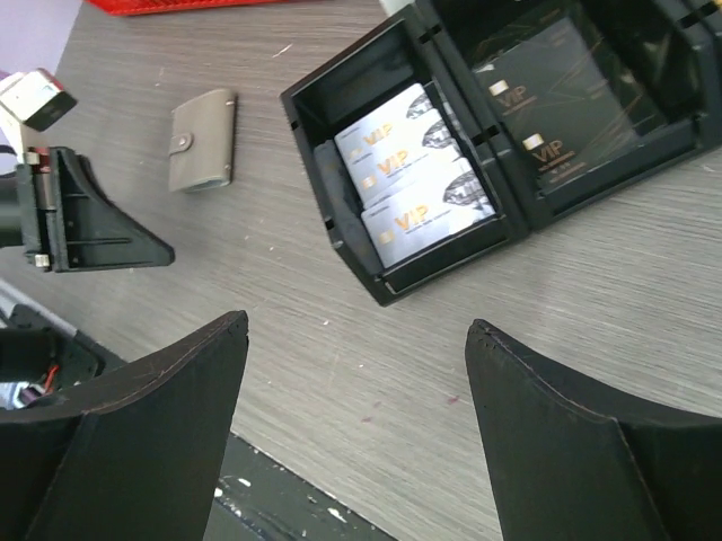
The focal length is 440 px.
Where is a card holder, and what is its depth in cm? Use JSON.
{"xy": [201, 138], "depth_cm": 46.4}
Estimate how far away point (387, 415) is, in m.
0.344
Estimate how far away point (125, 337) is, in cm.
48.6
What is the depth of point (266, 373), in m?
0.399
